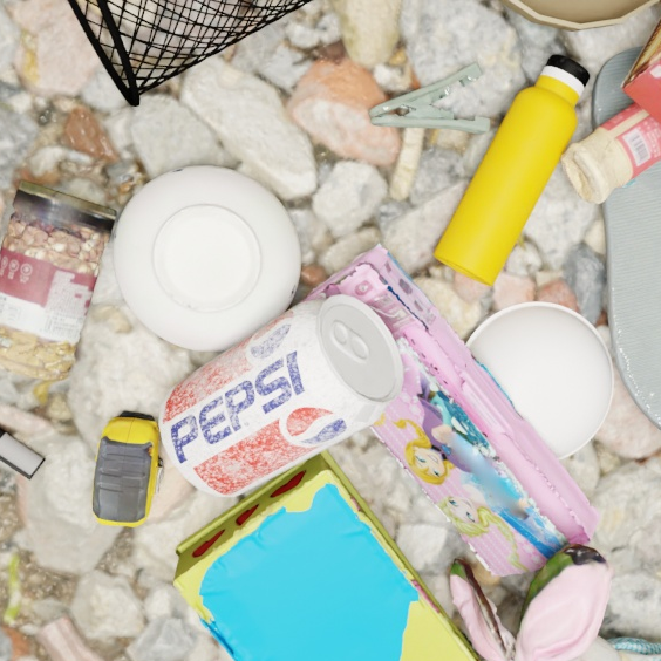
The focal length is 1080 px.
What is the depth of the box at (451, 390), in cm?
67.0
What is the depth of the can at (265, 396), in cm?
62.2
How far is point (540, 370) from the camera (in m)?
0.680
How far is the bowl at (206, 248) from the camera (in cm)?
63.7
